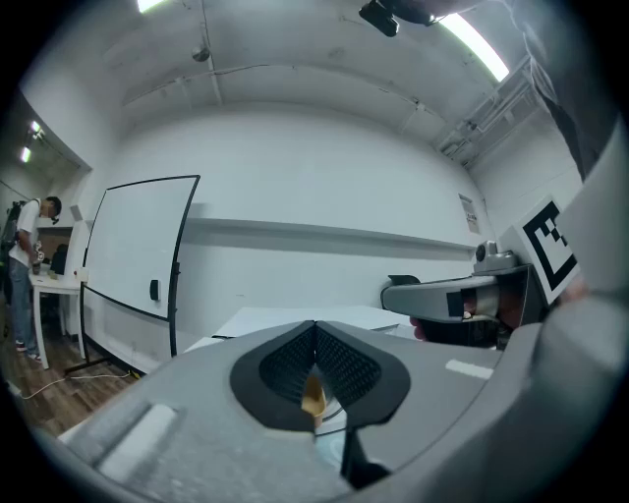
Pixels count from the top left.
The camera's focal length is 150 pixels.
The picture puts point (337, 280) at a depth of 111.1 cm.
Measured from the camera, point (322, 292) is 107.2 cm away.
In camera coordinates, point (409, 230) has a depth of 117.5 cm.
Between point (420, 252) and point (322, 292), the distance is 107.6 cm.
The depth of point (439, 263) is 134.8 cm.
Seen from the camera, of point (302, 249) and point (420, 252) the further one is point (420, 252).
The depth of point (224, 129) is 110.1 cm.
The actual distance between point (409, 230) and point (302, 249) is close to 94.6 cm.
